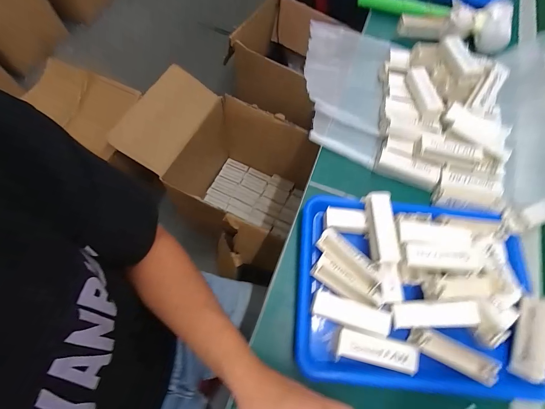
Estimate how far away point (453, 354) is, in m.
0.351
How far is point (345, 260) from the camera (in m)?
0.393
